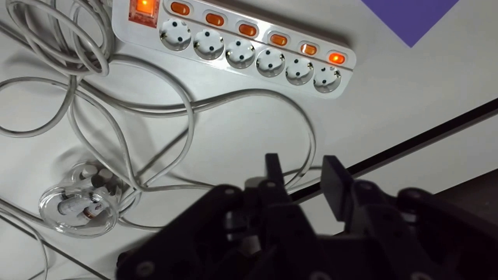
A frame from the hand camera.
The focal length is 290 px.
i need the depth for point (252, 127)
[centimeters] 47.7
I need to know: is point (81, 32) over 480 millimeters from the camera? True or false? False.
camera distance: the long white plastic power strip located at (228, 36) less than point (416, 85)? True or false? True.
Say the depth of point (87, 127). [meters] 0.457
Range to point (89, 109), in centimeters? 43.9
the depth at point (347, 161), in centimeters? 53.6
